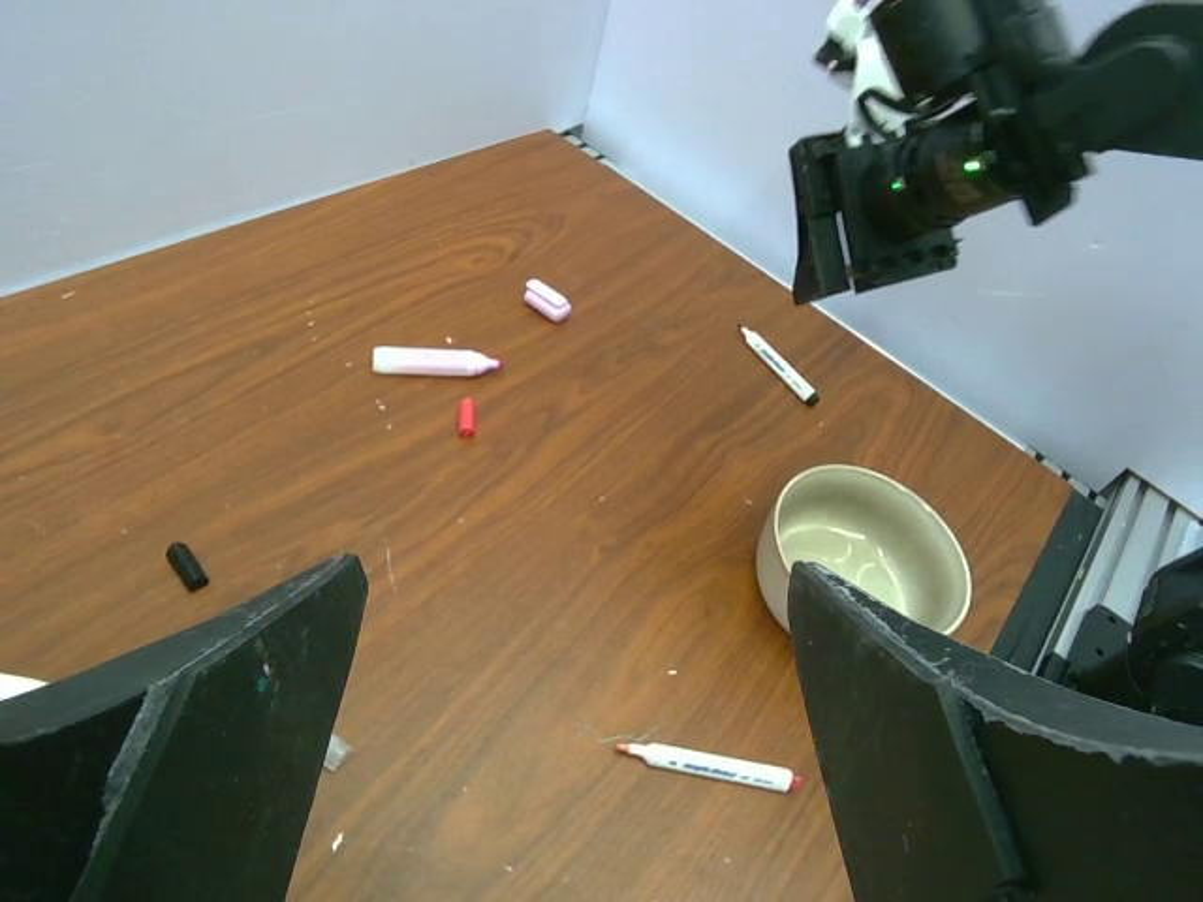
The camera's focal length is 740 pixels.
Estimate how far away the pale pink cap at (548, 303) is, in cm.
67.0
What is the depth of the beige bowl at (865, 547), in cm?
53.4
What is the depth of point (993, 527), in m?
0.63
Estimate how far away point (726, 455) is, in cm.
60.7
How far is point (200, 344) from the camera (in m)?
0.55
